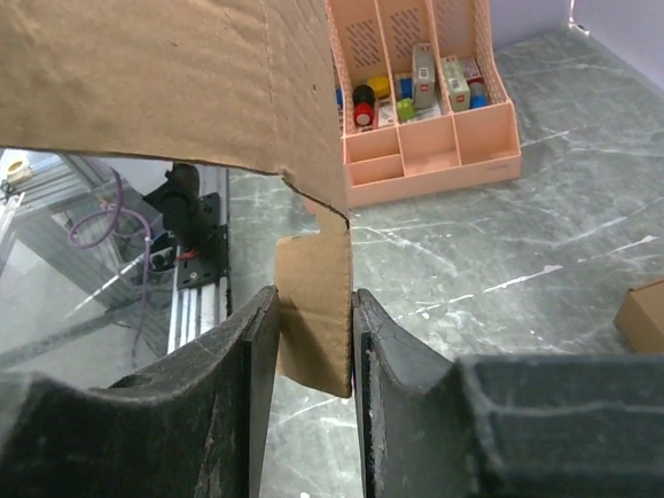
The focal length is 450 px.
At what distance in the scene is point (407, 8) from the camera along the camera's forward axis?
756mm

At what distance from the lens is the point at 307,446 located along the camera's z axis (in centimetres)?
49.9

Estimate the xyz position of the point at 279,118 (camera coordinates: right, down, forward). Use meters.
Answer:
(-0.014, -0.036, 0.123)

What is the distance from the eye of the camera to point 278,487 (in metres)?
0.482

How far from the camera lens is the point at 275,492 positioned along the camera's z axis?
471mm

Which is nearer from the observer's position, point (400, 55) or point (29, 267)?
point (400, 55)

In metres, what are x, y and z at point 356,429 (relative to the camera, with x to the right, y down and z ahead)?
(0.026, 0.198, 0.498)

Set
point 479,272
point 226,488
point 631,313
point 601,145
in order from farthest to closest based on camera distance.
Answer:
point 601,145 > point 479,272 > point 631,313 > point 226,488

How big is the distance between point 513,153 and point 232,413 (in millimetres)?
659

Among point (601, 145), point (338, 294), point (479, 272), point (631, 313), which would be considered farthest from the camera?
point (601, 145)

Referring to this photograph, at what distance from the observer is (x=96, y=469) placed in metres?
0.041

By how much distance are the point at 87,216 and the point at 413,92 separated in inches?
27.25

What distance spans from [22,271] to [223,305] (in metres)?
0.524

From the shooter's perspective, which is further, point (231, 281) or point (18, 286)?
point (18, 286)

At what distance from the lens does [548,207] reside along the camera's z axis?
608 millimetres

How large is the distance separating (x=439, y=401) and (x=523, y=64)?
0.920 m

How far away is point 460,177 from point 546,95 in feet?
0.820

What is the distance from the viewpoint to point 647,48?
69.8 centimetres

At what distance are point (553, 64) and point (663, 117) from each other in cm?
21.8

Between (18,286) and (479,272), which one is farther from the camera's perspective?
(18,286)

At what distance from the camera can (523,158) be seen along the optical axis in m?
0.675

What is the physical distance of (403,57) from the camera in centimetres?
82.1

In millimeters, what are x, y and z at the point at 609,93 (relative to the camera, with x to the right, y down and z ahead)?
(446, -250, 711)
